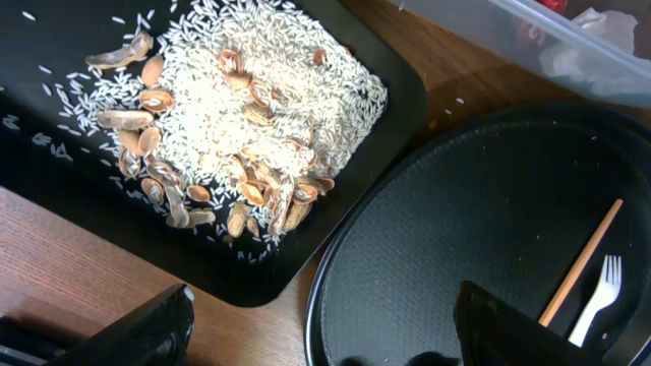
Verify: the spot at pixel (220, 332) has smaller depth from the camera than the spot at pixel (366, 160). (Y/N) N
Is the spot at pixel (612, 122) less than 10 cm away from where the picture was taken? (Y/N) N
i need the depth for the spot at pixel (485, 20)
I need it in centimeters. 21.8 cm
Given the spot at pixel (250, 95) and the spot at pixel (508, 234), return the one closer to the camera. the spot at pixel (250, 95)
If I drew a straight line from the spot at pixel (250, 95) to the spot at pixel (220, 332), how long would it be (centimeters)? 19.4 cm
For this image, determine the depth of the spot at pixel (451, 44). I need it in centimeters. 23.0 cm
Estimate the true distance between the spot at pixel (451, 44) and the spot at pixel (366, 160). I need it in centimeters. 10.2 cm
